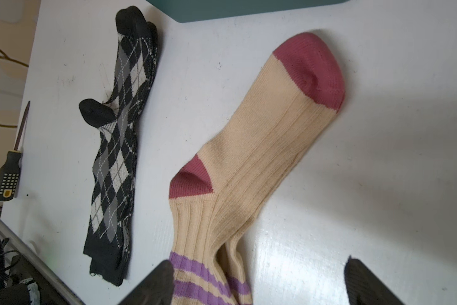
Input: Which side of the beige sock at pixel (222, 187), right or left in the image, would need padding to protect it from a sideways knock against the black-grey-white argyle sock at pixel (113, 117)? Format: JSON
Output: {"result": "left"}
Input: From the camera's view, which side of the black-grey-white argyle sock at pixel (113, 117) should I push, left or right, to slide it toward the beige sock at pixel (222, 187)? Format: JSON
Output: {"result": "left"}
